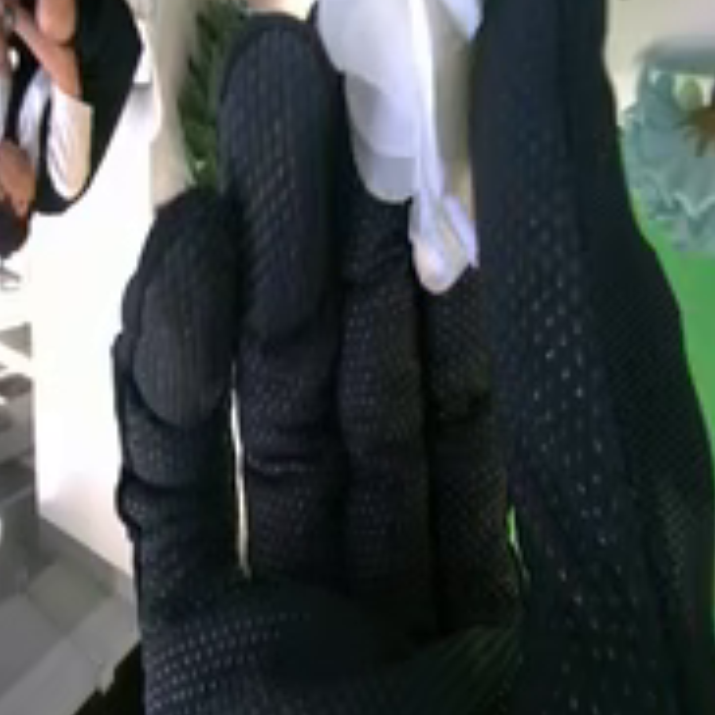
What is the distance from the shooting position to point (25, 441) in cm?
391.7

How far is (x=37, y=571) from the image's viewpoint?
3219 mm

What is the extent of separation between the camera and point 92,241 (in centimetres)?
286.1

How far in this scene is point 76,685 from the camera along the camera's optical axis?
2.698 metres

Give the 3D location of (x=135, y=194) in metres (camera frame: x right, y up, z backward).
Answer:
(-1.388, 0.574, -2.712)

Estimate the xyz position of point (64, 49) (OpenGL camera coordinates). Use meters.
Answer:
(-1.088, 0.645, -1.593)

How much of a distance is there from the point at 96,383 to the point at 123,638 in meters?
0.994

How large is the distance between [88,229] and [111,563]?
134.0 cm

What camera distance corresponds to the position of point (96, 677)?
9.036 feet

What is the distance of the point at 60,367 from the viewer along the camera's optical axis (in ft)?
10.099

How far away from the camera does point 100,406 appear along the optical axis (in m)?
3.008

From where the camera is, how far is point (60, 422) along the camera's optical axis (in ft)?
10.299

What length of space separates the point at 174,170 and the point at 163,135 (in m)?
0.179

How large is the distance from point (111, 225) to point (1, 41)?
1.305 meters

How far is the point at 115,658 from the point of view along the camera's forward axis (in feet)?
9.372

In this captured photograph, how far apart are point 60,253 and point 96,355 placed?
46.9 cm

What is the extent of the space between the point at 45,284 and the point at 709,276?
3.619 metres

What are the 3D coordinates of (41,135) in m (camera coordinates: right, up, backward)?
(-1.252, 0.494, -1.697)
